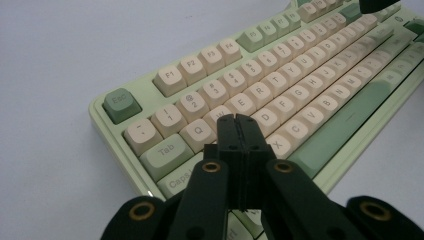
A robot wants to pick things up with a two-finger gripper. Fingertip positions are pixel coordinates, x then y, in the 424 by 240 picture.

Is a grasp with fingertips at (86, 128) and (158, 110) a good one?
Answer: No

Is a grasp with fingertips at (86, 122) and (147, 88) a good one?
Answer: Yes

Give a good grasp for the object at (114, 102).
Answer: [[88, 118], [151, 97]]

